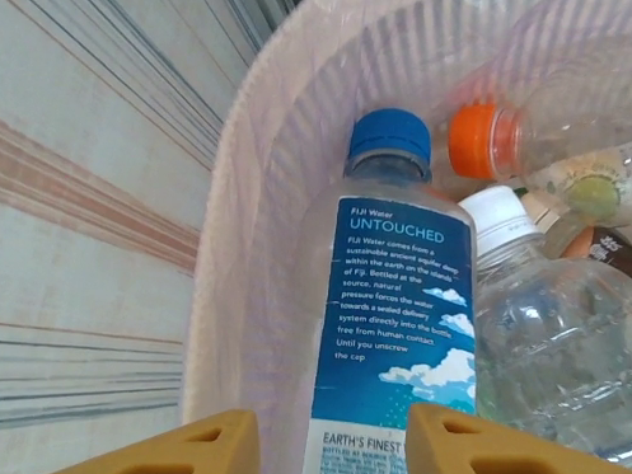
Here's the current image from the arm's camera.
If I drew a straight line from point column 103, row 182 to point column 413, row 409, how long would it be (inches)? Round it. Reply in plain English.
Between point column 103, row 182 and point column 413, row 409, the distance is 10 inches.
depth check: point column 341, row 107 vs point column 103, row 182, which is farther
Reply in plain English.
Between point column 103, row 182 and point column 341, row 107, the one that lies farther from the camera is point column 103, row 182.
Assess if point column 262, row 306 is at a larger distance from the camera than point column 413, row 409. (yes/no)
yes
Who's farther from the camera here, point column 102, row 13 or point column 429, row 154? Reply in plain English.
Measured from the camera, the farther of point column 102, row 13 and point column 429, row 154 is point column 102, row 13.
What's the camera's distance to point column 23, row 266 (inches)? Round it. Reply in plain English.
In this image, the depth of point column 23, row 266 is roughly 10 inches.
